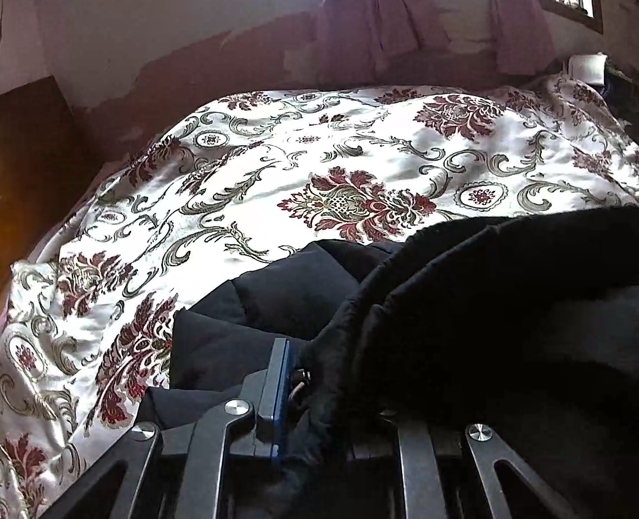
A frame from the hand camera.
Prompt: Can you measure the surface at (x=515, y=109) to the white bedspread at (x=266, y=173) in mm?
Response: 904 millimetres

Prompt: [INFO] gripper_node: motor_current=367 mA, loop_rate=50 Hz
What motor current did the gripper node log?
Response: 367 mA

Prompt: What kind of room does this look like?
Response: A bedroom

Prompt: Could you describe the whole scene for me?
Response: A bed is covered with a shiny white spread patterned with dark red flowers and curling scrolls. A bunched-up piece of black fabric fills the lower right, by the dark gripper parts with round metal screws. Behind the bed is a wall with worn-looking patches and pinkish-purple fabric hanging on it.

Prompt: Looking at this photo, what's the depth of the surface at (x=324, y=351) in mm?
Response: 104 millimetres

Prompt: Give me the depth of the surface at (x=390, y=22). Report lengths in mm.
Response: 823 millimetres

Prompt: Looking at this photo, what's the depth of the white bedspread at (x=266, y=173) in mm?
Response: 427 millimetres

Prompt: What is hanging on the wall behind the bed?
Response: Pinkish-purple fabric, like curtains

